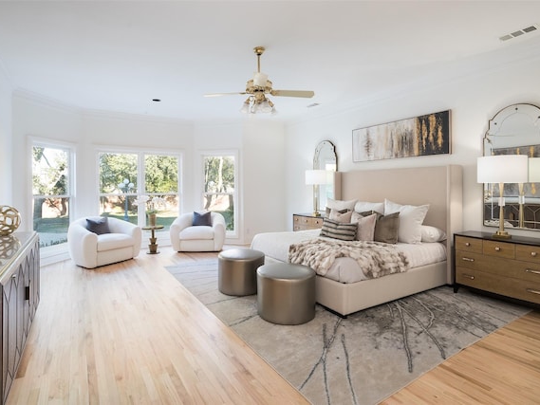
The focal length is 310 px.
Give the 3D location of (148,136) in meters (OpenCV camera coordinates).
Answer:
(-2.59, -1.41, 6.55)

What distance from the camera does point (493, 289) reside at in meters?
3.39

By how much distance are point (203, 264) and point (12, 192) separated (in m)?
3.03

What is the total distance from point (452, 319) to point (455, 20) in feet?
9.14

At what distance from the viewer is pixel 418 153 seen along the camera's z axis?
14.9 feet

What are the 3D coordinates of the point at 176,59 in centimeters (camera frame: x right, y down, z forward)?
(-109, -167, 361)

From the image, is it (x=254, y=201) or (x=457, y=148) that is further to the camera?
(x=254, y=201)

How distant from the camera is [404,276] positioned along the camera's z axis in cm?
352

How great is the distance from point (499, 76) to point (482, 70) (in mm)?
211

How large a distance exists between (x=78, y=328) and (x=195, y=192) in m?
4.45

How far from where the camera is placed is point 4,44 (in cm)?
317

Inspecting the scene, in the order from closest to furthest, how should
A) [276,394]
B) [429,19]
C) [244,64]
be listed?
[276,394] → [429,19] → [244,64]

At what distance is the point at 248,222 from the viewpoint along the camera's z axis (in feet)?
22.8

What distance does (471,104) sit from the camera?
3.98 meters

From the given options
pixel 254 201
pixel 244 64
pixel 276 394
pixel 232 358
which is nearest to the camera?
pixel 276 394

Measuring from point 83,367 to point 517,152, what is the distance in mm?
4645

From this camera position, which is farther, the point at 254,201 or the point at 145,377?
the point at 254,201

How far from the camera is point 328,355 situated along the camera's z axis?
240 cm

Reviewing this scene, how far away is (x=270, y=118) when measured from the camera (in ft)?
22.3

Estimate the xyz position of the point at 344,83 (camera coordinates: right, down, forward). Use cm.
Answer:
(107, -172, 454)

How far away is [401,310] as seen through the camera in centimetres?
328

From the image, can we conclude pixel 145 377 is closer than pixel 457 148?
Yes

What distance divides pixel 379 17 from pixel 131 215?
5.67 meters
